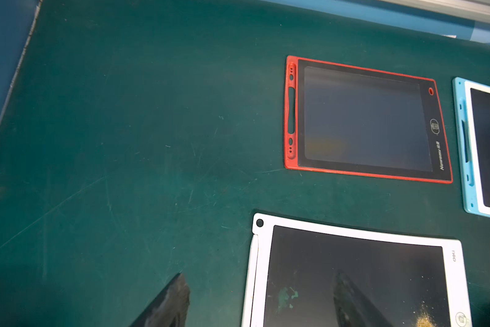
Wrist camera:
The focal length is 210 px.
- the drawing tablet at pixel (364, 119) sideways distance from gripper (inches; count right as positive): +5
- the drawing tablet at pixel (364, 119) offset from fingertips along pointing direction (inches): 8
